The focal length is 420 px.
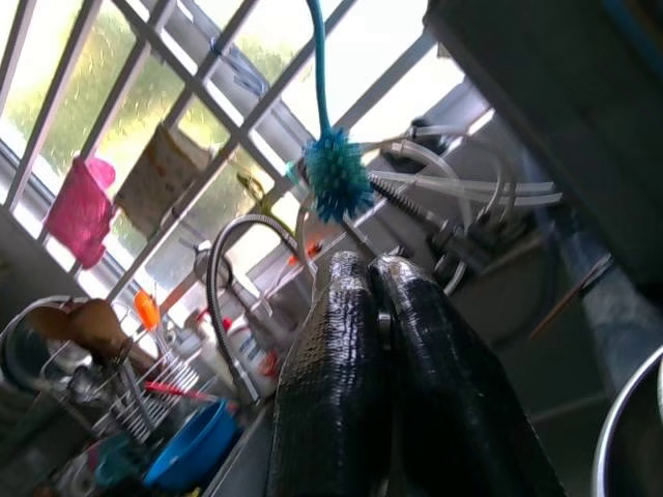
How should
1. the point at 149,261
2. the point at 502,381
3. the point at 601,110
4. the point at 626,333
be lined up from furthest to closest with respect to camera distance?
the point at 149,261 → the point at 626,333 → the point at 601,110 → the point at 502,381

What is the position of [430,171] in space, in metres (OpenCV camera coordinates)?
(0.132, -0.090, 0.544)

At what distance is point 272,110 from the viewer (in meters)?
0.69

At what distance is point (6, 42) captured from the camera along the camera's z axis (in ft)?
2.69

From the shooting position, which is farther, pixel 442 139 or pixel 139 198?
pixel 139 198

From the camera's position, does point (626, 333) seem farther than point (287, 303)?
No

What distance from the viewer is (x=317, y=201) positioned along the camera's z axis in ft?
1.33

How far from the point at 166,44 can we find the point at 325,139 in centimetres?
40.2

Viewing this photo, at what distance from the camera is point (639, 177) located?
0.22 m

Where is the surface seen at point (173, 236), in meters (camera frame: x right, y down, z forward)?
(-0.307, -0.006, 0.807)

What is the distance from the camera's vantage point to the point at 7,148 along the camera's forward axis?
3.134 ft

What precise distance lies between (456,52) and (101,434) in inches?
35.75

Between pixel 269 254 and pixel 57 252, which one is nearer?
pixel 269 254

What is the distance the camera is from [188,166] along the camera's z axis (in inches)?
27.91

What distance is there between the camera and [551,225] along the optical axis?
435 mm

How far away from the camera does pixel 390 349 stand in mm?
71

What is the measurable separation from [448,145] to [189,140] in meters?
0.43

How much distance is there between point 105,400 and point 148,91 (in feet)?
1.82

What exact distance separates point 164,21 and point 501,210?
0.58 metres

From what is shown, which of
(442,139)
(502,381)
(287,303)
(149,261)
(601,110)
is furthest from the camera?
(149,261)

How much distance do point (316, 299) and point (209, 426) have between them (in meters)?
0.64

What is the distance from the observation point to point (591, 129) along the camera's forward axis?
22.0 centimetres

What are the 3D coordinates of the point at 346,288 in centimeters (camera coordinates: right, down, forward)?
(0.3, 0.9, 7.4)
